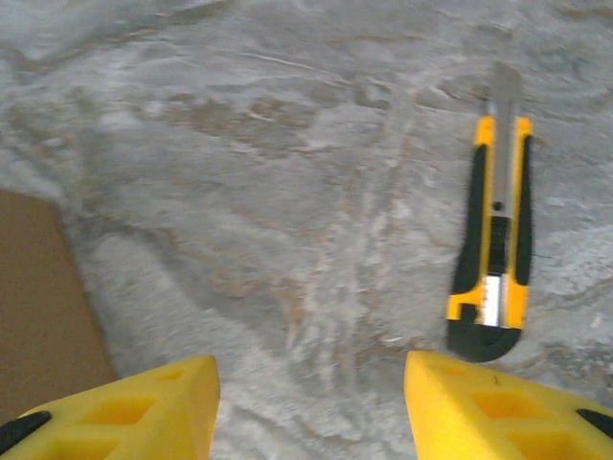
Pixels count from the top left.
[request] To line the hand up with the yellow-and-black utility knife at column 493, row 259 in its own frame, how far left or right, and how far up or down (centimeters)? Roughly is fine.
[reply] 10cm to the right, 3cm down
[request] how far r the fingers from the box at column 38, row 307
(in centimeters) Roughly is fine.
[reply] 22cm
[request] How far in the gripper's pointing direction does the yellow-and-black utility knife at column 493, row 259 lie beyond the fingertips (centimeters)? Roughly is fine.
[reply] 11cm
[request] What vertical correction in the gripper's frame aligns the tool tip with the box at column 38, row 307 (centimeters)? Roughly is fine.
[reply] 7cm down
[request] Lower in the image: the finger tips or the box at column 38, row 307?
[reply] the finger tips
